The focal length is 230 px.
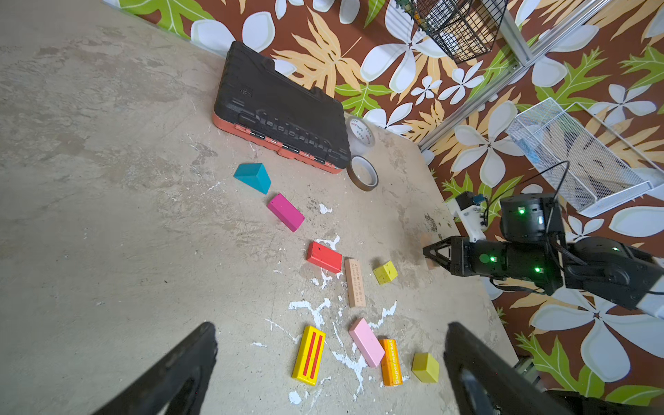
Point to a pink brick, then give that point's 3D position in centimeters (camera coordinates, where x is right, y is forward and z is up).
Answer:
[366,341], at (5.5, 35.8, -19.6)

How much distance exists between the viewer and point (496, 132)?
30.70 inches

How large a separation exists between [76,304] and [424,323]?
0.51 meters

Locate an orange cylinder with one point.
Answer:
(391,362)

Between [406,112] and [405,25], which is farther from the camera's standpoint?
[406,112]

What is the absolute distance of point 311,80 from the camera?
0.63 meters

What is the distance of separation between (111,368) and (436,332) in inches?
19.89

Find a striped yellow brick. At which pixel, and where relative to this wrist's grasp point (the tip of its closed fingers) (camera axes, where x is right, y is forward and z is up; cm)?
(309, 355), offset (-2.7, 20.4, -12.9)

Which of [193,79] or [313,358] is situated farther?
[193,79]

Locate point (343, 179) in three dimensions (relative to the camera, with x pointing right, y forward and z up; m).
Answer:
(0.030, 0.536, 0.054)

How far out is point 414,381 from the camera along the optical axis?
393 millimetres

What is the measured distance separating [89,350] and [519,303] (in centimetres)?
92.8

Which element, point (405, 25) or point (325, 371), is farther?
point (405, 25)

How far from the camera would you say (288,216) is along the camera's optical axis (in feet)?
1.25

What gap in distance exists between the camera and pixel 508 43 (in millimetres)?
643

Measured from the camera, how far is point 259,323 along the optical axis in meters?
0.29

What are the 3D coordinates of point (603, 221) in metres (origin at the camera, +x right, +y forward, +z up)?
(0.663, 0.565, -0.037)

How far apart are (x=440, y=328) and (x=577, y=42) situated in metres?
0.81

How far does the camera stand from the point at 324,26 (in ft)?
1.73

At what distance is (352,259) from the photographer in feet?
1.37
